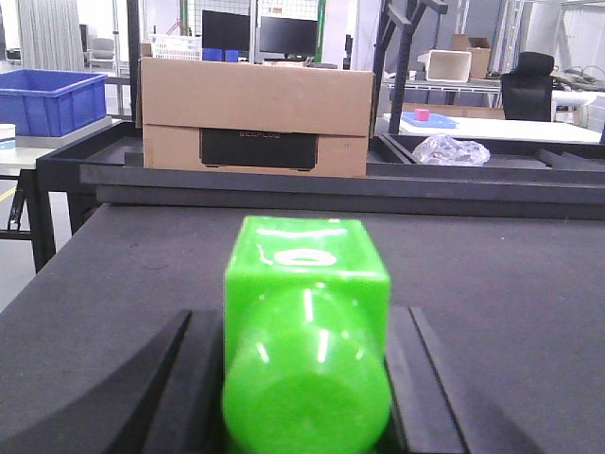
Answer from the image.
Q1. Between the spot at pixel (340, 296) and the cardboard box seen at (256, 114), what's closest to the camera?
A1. The spot at pixel (340, 296).

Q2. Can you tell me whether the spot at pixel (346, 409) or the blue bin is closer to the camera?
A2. The spot at pixel (346, 409).

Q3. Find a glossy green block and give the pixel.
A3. (304, 284)

